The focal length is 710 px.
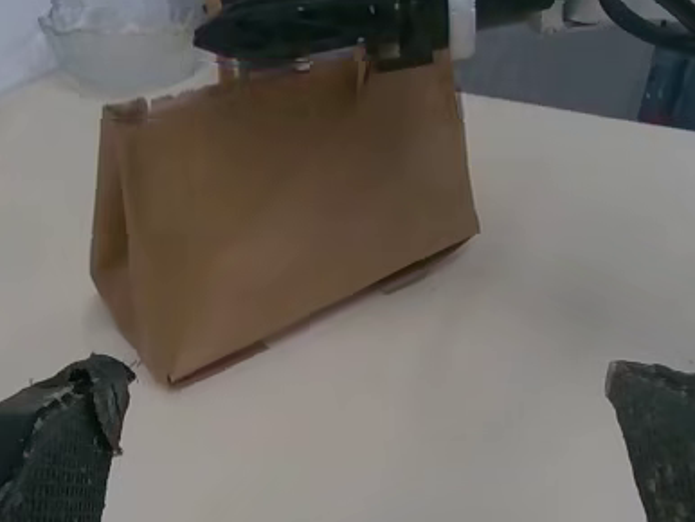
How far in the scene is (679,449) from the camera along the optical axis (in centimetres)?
8.4

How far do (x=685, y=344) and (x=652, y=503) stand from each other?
310mm

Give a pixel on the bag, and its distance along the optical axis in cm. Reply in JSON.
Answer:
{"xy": [272, 195], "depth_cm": 34.8}

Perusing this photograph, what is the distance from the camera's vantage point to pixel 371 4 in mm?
267

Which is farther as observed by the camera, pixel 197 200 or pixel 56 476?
pixel 197 200

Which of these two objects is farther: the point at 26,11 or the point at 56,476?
the point at 26,11

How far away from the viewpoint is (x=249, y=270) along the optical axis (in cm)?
34.7

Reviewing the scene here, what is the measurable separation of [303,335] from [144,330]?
3.54 inches

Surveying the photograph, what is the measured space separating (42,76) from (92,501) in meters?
0.75

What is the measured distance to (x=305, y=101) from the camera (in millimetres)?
345

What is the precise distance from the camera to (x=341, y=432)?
1.051ft

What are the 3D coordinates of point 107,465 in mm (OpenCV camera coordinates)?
(-32, 28, 93)

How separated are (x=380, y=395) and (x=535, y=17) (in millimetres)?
177

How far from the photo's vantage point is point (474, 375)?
0.35 m

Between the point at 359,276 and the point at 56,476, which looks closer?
the point at 56,476

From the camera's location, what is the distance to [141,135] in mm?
302

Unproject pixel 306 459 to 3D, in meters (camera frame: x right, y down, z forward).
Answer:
(-0.018, 0.087, 0.307)

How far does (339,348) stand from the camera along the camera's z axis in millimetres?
371
